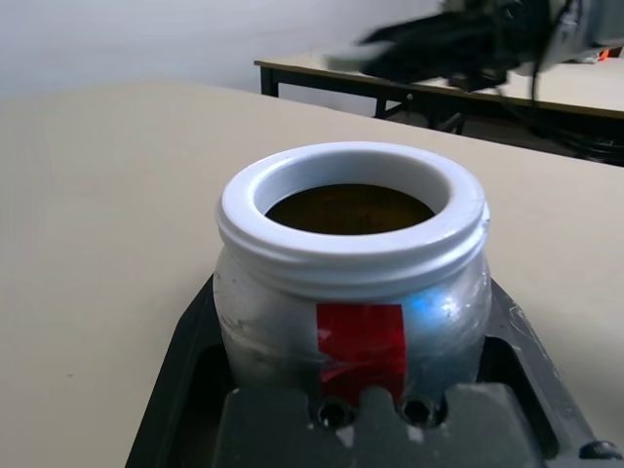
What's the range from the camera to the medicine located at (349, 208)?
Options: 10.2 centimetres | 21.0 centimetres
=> 10.2 centimetres
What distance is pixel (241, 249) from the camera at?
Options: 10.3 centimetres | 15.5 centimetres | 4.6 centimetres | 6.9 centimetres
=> 6.9 centimetres
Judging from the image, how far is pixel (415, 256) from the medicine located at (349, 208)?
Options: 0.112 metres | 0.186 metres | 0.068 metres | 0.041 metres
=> 0.041 metres
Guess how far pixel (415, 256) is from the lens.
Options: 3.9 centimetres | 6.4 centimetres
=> 6.4 centimetres
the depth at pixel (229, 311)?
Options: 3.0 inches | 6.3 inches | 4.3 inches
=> 3.0 inches
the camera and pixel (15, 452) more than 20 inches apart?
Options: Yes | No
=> No
